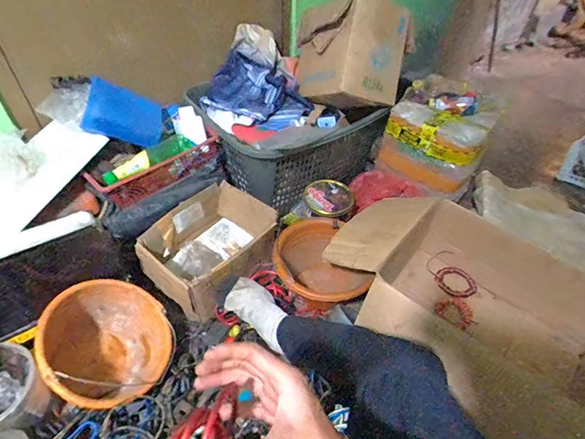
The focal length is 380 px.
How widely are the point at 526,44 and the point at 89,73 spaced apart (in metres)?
2.362

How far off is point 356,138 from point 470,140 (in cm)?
31.2

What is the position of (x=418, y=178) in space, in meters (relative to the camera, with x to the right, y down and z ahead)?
(0.378, -0.123, 1.134)

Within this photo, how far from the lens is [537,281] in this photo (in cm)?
99.0

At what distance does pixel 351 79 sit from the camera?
103.6cm

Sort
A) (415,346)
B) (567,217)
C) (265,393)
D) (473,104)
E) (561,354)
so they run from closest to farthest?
1. (265,393)
2. (415,346)
3. (561,354)
4. (473,104)
5. (567,217)

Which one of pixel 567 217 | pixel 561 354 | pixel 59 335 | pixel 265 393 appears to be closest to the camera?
pixel 265 393

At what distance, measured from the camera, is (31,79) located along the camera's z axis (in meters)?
0.892

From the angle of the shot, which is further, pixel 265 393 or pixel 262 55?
pixel 262 55

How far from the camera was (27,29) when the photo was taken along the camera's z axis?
2.789 feet

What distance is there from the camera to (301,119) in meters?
1.065

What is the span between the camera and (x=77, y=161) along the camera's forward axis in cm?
88.1

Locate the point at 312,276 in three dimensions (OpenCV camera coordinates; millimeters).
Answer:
(59, 166, 1102)

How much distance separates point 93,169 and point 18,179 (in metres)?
0.155

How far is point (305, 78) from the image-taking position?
1185 mm

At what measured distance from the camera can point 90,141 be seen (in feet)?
3.028

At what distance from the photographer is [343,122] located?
3.705 feet

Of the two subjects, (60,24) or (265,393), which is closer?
(265,393)

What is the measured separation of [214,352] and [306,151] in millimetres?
758

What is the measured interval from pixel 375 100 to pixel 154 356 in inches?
34.02

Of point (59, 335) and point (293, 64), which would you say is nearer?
point (59, 335)

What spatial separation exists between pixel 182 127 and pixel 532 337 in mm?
1077

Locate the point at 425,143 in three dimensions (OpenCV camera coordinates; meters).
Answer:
(0.364, -0.208, 1.037)
